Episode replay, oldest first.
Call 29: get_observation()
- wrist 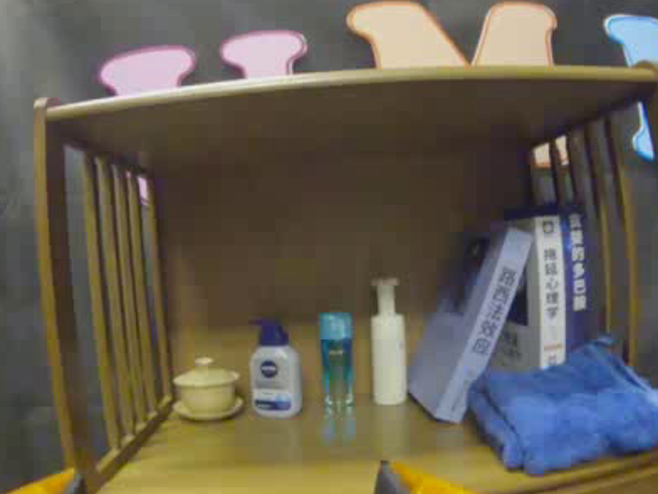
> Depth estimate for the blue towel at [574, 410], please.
Approximately 0.426 metres.
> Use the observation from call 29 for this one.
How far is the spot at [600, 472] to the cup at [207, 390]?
0.458 metres
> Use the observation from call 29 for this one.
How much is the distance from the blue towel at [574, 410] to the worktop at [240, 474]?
Around 0.308 metres.
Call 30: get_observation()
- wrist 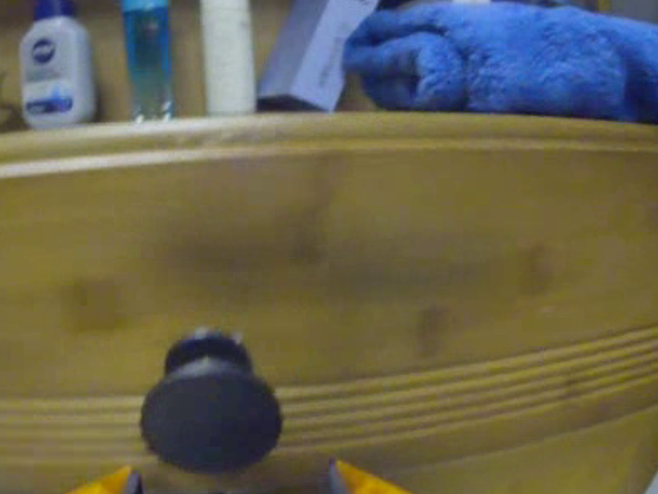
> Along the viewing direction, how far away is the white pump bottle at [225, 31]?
The white pump bottle at [225, 31] sits about 0.434 metres away.
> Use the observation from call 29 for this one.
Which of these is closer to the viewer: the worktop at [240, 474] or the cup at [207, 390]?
The worktop is in front.
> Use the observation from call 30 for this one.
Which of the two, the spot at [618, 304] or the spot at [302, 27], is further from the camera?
The more distant is the spot at [302, 27].
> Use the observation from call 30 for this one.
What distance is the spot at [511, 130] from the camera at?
The depth is 0.188 metres.
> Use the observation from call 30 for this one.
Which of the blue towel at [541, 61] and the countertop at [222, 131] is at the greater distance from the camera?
the blue towel
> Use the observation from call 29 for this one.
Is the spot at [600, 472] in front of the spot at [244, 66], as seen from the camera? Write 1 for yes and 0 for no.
1
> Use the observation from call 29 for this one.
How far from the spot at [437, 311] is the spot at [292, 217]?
0.247 metres or so.
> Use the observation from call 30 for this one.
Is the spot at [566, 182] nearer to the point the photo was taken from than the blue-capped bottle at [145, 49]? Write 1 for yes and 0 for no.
1
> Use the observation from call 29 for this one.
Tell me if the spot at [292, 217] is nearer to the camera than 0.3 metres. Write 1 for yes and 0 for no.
0
